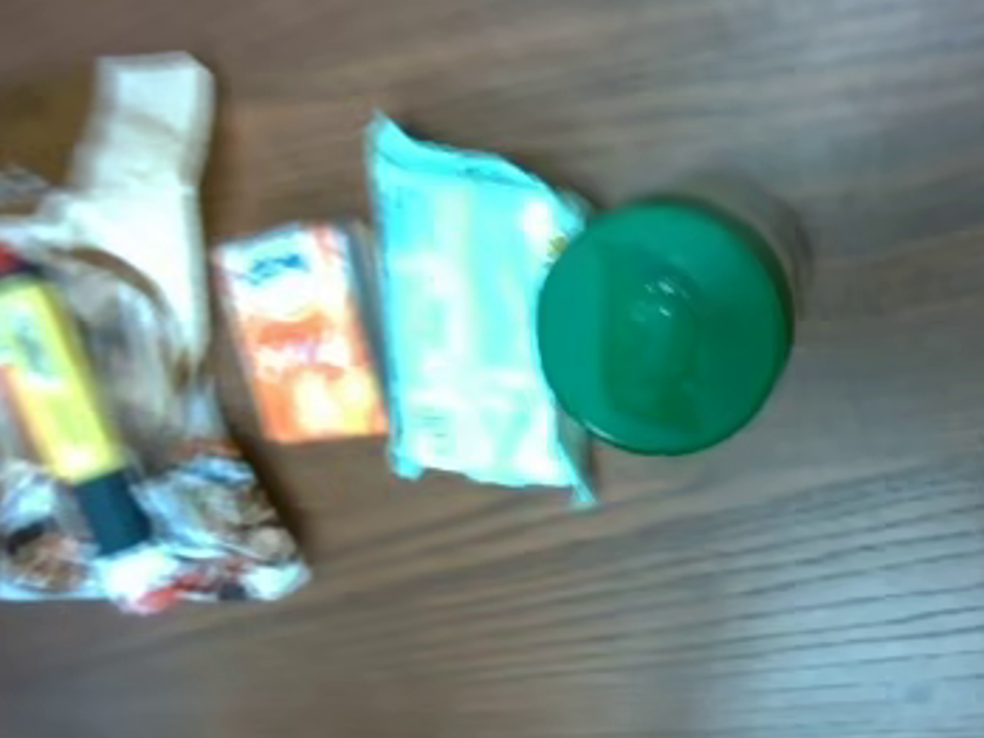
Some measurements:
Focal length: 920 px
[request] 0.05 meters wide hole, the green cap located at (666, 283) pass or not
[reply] no
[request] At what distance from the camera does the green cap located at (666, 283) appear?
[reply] Along the camera's viewing axis, the green cap located at (666, 283) is 22.6 centimeters out.
